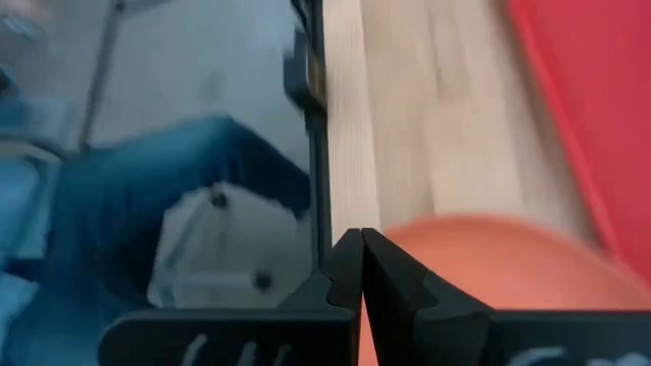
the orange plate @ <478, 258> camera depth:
23.6 centimetres.
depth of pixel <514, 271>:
22.8 centimetres.
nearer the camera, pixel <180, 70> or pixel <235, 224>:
Pixel <235, 224>.
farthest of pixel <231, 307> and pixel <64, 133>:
Pixel <64, 133>.
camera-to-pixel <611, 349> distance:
3.5 centimetres.
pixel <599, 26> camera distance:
27.0 centimetres.
